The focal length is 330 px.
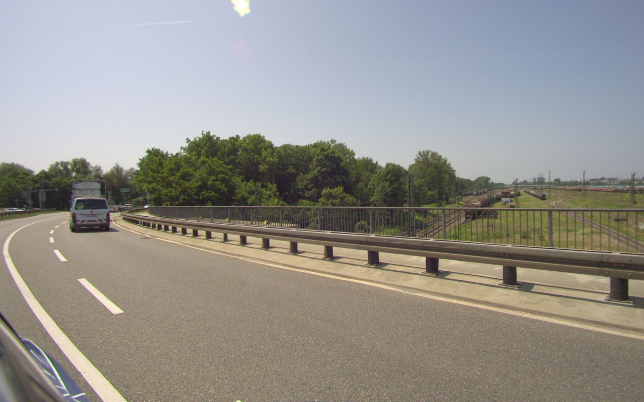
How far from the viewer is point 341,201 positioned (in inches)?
2472

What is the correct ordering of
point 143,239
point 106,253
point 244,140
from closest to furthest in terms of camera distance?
1. point 106,253
2. point 143,239
3. point 244,140

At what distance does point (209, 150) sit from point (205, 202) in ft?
83.8

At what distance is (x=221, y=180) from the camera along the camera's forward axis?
60.7 meters

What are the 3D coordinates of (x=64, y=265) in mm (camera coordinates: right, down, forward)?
(-6354, 1602, 8436)

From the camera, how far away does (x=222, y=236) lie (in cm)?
1379

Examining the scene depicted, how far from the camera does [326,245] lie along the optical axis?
772 centimetres

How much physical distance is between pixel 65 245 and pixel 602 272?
15978 mm

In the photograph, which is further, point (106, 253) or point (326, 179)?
point (326, 179)

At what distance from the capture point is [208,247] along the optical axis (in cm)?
1121

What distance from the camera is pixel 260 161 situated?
7390cm

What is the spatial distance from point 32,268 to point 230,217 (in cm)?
962

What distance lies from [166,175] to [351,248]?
57665 millimetres

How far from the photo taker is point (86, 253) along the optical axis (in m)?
10.4

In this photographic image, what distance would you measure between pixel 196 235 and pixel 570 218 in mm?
12436

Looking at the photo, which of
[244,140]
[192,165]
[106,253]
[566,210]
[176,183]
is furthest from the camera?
[244,140]

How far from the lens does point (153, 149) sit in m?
74.9

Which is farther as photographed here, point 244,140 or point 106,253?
point 244,140

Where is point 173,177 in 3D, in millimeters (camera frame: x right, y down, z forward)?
(-24565, -3826, 57473)

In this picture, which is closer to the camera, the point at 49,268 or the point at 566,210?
the point at 566,210

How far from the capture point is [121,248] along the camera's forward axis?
11.8m

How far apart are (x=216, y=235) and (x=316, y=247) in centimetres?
603

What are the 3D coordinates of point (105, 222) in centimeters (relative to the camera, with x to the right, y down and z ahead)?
(-1170, 121, 1848)
